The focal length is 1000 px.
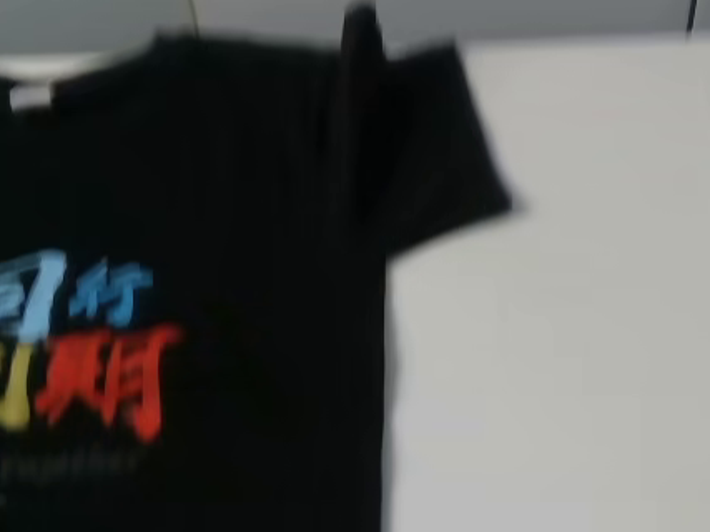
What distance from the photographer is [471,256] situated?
0.544 m

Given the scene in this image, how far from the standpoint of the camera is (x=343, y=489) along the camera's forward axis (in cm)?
44.7

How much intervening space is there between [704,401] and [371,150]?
24.5cm

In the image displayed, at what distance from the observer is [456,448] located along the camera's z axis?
45.9 centimetres

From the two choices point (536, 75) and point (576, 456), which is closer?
point (576, 456)

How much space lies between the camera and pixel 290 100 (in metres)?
0.658

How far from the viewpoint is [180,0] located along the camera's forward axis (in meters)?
0.803

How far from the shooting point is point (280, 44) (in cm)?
70.2

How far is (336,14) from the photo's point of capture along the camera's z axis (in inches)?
31.15

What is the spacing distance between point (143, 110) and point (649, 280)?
1.130 feet

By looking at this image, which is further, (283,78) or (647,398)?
(283,78)

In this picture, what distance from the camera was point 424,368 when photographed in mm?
493

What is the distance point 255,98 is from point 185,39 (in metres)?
0.085

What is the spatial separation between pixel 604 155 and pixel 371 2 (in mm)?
269

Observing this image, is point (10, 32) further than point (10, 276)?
Yes

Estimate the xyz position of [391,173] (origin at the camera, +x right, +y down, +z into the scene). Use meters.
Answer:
(0.022, -0.055, 0.595)

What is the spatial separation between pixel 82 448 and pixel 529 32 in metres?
0.482

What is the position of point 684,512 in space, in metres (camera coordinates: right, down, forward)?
(0.140, 0.105, 0.427)

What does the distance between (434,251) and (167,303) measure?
5.81 inches

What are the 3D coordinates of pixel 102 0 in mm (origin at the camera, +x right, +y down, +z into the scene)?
(-202, -212, 812)

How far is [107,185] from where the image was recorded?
2.018 feet
